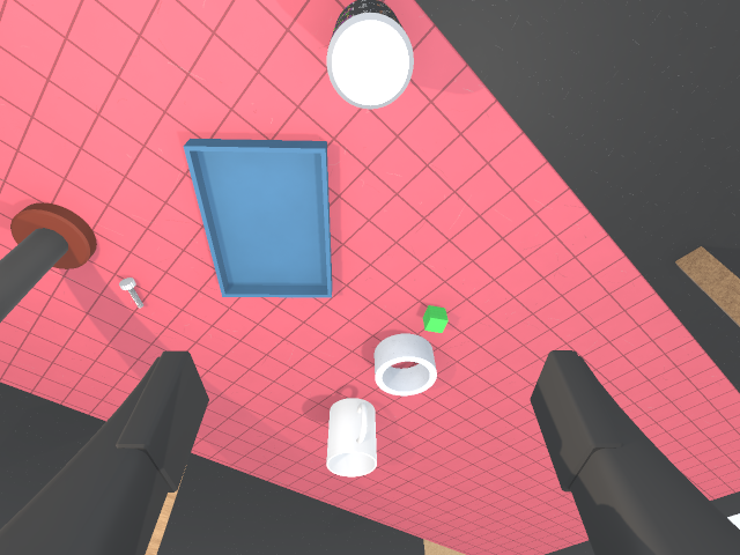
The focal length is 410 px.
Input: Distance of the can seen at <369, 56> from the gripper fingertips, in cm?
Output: approx. 28.1 cm
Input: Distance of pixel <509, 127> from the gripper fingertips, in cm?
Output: approx. 44.2 cm
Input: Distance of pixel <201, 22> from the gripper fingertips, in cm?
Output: approx. 43.1 cm
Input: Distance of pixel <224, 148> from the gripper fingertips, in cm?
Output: approx. 41.7 cm
